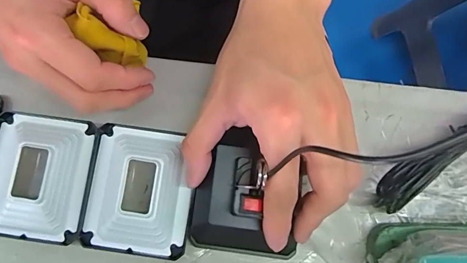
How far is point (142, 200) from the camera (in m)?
0.23
